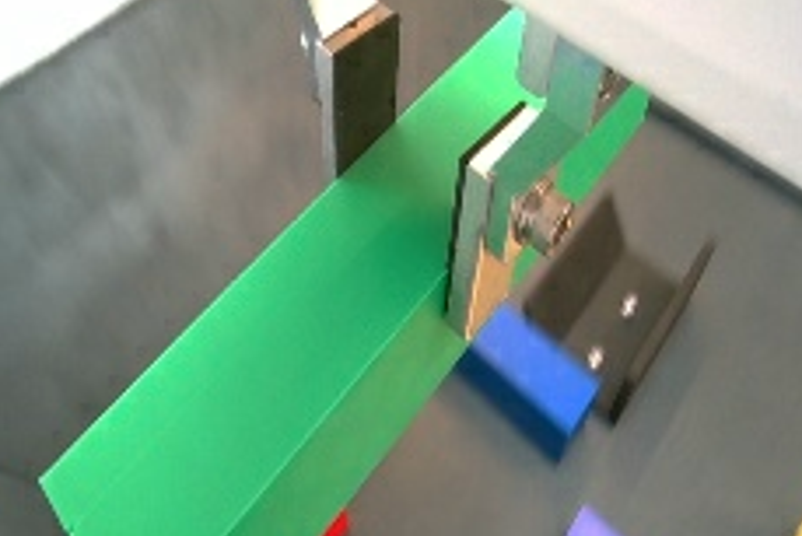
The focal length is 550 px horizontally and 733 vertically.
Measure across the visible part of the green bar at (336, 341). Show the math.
Actual size ~ 5.9 cm
Edge pixels: (247, 272), (419, 406)
Apparent size = sqrt((419 - 247)**2 + (406 - 272)**2) = 218 px
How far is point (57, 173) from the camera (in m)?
0.363
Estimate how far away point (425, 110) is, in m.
0.175
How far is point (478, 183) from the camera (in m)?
0.122
